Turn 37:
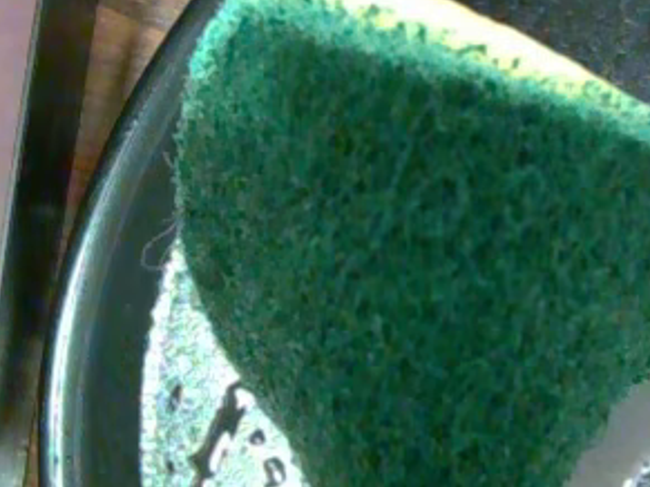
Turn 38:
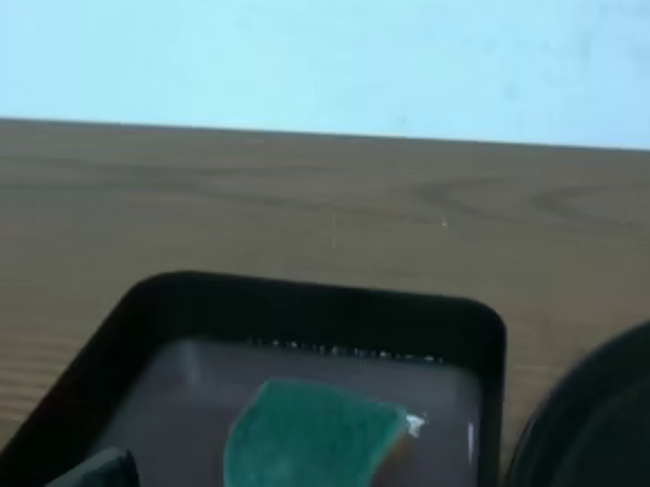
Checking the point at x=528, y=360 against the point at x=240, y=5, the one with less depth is the point at x=528, y=360.
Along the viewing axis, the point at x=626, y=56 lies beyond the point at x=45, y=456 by 9.1 inches.
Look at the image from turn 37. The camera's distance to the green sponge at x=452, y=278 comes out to 2.5 inches.
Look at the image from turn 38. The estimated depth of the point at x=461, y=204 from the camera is 20.4 inches.
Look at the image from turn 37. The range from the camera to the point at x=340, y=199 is 2.6 inches.
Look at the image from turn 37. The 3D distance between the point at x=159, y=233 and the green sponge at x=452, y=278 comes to 4.5 inches.
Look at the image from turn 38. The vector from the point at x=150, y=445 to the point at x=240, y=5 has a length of 14.6 inches.
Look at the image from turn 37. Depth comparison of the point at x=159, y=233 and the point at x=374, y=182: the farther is the point at x=159, y=233.
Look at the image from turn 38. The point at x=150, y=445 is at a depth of 13.3 inches.
